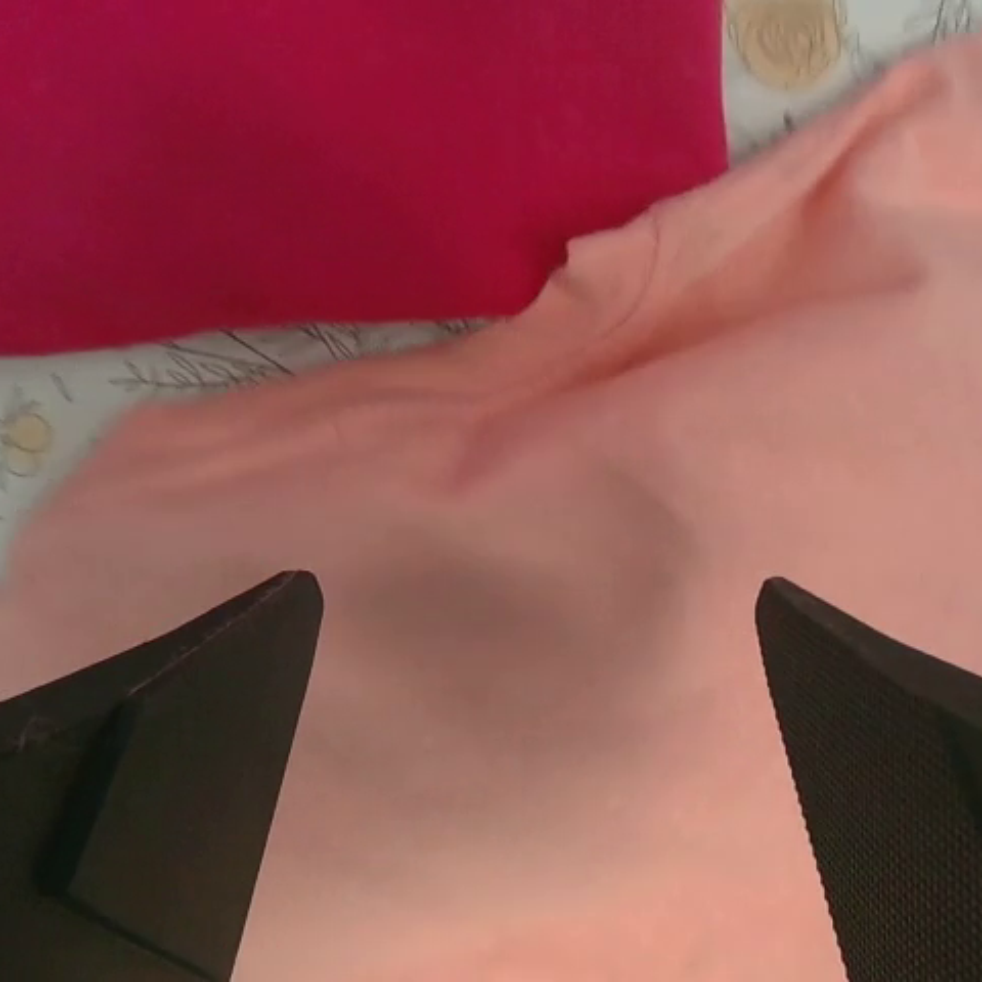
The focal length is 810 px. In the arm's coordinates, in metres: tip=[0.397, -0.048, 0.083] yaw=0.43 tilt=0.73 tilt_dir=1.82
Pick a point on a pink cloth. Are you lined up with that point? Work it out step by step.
Pink cloth: pixel (129, 172)
Spot straight below the gripper: (494, 525)
Gap right in the picture ≈ -0.072 m
Gap up in the picture ≈ 0.078 m
Picture right, in the arm's axes = (cos(yaw), sin(yaw)) = (cos(0.43), sin(0.43)) = (0.909, 0.417)
Picture up, in the arm's axes = (-sin(yaw), cos(yaw)) = (-0.417, 0.909)
Move = gap right · picture right + gap up · picture up = -0.072 · (0.909, 0.417) + 0.078 · (-0.417, 0.909) = (-0.098, 0.041) m
Goal = tip + move = (0.397, -0.048) + (-0.098, 0.041) = (0.299, -0.007) m
Length of the move = √((-0.098)² + 0.041²) = 0.106 m
Lined up (within 0.02 m)? 0.106 ≥ 0.02, so no
